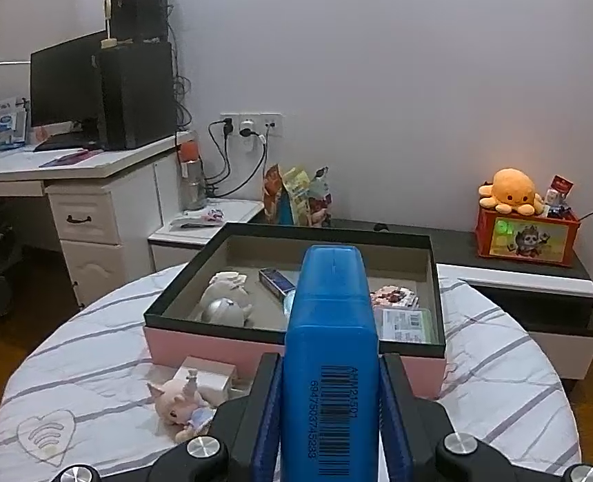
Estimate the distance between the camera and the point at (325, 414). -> Its depth is about 9.5 cm.
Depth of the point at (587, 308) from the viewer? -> 107.4 cm, roughly.
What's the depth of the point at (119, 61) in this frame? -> Roughly 123.7 cm.
